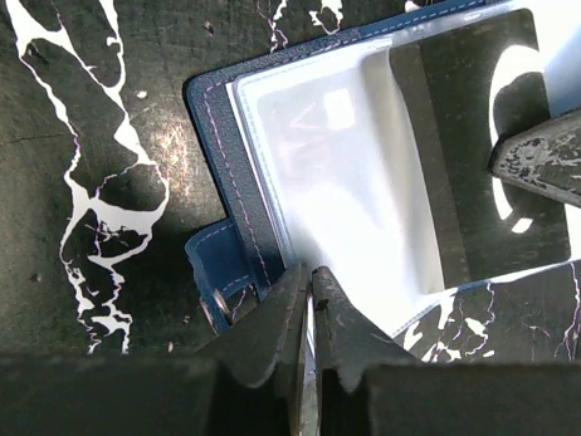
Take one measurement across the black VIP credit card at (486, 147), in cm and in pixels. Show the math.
Actual size ≈ 8.4 cm
Opposite edges: (459, 29), (515, 270)
Apparent size = √((515 - 459)² + (270 - 29)²) = 247 px
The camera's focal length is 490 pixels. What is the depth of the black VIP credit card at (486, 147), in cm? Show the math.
Distance = focal length × actual size / apparent size = 490 × 8.4 / 247 = 16.7 cm
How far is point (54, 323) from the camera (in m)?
0.13
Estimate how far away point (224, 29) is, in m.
0.14
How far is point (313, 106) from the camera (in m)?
0.14
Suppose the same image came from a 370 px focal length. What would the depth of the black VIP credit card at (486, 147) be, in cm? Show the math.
Distance = focal length × actual size / apparent size = 370 × 8.4 / 247 = 12.6 cm
